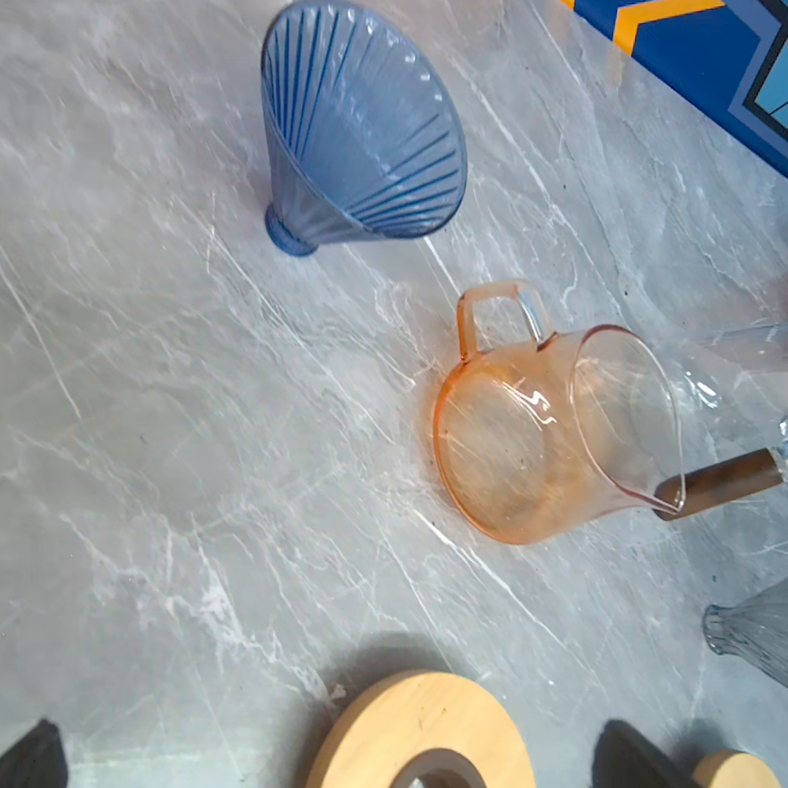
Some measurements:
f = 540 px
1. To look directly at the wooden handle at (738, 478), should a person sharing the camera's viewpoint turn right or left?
right
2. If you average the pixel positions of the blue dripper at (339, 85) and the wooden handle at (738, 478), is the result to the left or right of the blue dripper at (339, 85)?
right
